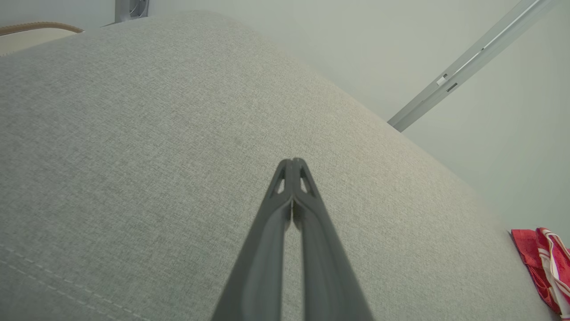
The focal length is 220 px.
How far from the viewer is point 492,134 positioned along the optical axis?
730mm

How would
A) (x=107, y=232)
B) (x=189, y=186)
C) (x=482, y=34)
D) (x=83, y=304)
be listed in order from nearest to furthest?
(x=83, y=304) → (x=107, y=232) → (x=189, y=186) → (x=482, y=34)

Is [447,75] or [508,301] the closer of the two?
[508,301]

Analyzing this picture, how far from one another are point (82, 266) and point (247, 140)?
155mm

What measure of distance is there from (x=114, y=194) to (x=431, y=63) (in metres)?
0.825

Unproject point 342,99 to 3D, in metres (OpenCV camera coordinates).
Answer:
(0.112, -0.105, 0.423)

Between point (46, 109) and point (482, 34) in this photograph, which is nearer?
point (46, 109)

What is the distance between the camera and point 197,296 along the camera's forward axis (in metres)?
0.142

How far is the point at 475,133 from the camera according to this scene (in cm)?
74.4

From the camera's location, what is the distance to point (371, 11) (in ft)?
2.022

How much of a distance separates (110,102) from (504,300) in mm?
541

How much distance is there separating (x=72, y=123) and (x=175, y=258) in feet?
0.420

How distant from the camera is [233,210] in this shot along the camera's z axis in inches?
7.04

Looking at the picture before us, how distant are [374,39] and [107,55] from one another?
682mm

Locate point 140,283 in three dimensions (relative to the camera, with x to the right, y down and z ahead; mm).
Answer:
(-90, 81, 131)

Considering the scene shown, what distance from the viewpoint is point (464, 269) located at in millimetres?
279

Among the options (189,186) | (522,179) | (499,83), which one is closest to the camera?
(189,186)

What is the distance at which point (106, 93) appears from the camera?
0.184 meters

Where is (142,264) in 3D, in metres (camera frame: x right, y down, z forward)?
(-0.092, 0.072, 0.136)

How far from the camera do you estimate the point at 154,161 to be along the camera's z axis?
170 mm

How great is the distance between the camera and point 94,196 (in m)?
0.141

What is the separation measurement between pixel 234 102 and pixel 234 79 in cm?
4.7

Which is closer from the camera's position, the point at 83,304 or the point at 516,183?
the point at 83,304
